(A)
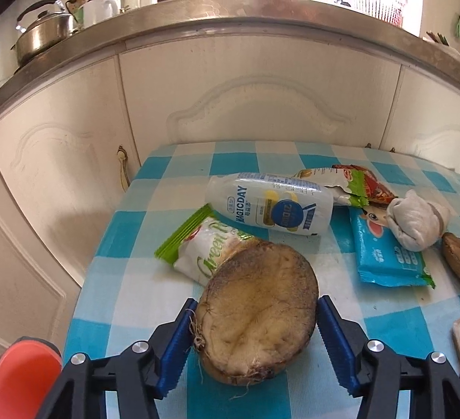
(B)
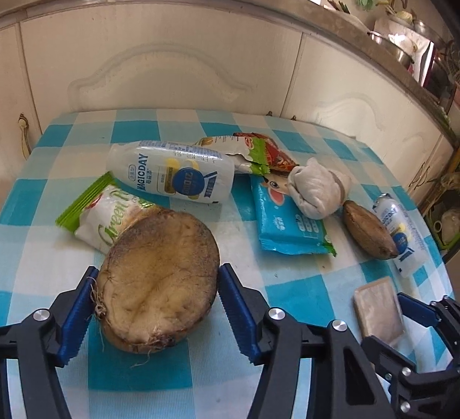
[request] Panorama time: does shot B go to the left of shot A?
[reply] no
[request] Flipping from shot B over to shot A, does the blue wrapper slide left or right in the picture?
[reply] right
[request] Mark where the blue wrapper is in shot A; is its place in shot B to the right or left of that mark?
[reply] left
